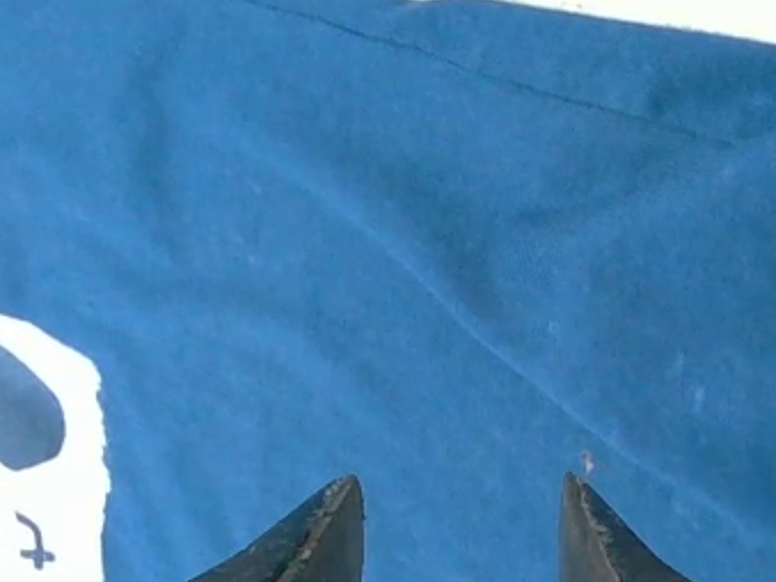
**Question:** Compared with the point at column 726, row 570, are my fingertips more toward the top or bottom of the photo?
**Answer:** The fingertips are closer to the top edge than the point at column 726, row 570.

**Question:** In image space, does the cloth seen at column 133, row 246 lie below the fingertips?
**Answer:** No.

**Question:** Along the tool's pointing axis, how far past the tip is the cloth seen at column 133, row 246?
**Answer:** Looks like 5.0 in.

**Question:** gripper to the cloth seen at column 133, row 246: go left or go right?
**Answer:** Left, I think.

